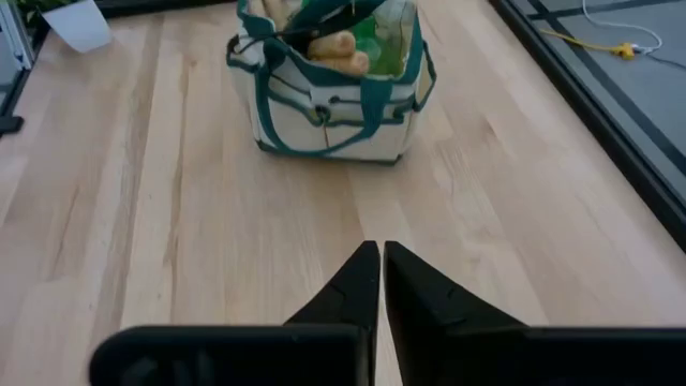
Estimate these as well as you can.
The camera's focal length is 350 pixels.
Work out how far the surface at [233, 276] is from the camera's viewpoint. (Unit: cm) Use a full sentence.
From the lens, the surface at [233, 276] is about 33.5cm away.
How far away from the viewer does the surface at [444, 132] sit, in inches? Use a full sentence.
Seen from the camera, the surface at [444, 132] lies at a depth of 16.7in.
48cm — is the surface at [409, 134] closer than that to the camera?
yes
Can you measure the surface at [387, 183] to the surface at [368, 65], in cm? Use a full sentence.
The straight-line distance between the surface at [387, 183] and the surface at [368, 65] is 15.0cm.
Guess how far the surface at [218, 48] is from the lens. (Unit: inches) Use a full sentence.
Seen from the camera, the surface at [218, 48] lies at a depth of 20.8in.
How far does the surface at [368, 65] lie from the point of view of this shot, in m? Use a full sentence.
The camera sees the surface at [368, 65] at a depth of 0.268m.
